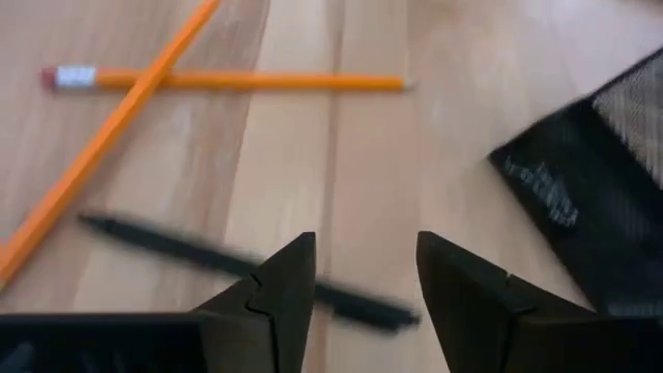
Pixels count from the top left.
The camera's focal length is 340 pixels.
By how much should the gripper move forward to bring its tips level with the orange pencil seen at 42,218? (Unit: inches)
around 0.4 inches
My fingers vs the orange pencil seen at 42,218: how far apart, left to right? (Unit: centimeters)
left 11.4 centimeters
